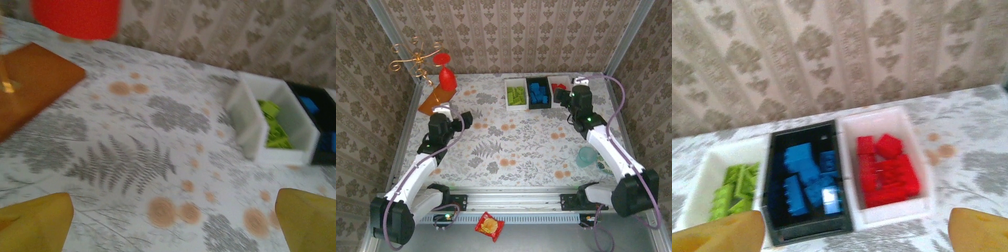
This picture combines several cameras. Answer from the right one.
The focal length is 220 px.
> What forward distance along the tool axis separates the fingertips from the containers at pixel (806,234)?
6.2 inches
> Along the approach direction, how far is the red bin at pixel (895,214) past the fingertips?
6.5 inches
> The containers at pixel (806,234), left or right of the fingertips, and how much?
2.6 inches left
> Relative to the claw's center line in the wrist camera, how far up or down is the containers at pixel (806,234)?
7.4 inches down
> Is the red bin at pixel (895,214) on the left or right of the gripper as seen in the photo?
right
